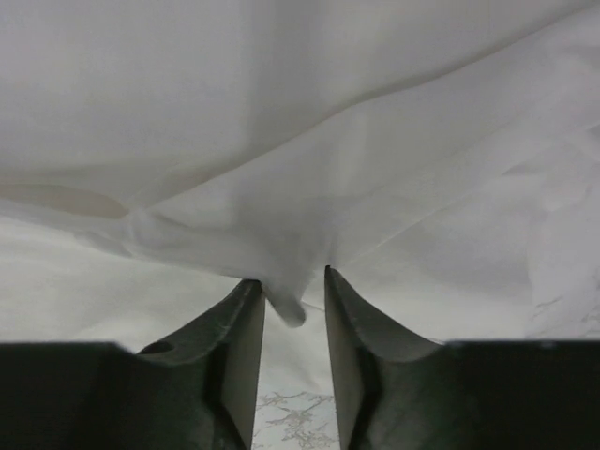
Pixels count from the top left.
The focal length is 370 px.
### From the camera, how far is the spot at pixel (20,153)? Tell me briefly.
124 millimetres.

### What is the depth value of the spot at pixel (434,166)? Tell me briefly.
It's about 144 millimetres away.

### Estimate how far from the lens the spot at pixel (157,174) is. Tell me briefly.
About 139 millimetres.

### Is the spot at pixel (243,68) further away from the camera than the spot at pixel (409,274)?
no

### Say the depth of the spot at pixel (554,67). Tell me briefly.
Its depth is about 142 millimetres.

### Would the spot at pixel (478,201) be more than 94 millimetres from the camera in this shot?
yes

